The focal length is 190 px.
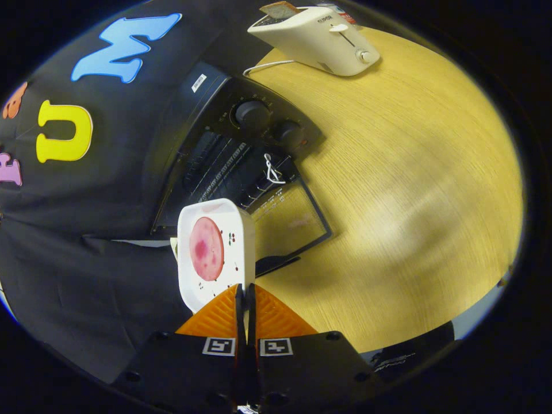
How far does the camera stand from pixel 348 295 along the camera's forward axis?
223 mm

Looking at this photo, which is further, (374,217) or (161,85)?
(161,85)

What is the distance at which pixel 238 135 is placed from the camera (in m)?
0.211

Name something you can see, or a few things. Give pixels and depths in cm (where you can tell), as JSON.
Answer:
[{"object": "square black-and-white marker", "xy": [218, 345], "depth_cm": 5.5}, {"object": "food", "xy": [206, 248]}, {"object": "plate", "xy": [234, 227]}, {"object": "open toaster oven", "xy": [223, 155]}]

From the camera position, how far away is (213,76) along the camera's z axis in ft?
0.506

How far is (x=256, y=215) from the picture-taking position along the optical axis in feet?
1.224

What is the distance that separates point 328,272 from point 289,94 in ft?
1.372

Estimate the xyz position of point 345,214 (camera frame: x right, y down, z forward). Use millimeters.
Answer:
(99, 11, 253)

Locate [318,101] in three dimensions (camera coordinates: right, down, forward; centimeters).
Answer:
(9.0, -23.1, 30.2)

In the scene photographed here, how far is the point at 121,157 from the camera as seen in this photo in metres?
0.552

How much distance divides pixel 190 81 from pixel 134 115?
0.474 meters

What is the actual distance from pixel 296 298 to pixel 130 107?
0.808 metres

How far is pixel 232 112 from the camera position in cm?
17.6

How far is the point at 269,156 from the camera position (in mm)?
268

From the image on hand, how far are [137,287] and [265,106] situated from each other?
873 millimetres

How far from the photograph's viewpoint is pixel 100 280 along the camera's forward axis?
473mm

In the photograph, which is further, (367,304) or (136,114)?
(136,114)

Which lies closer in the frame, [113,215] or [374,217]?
[374,217]
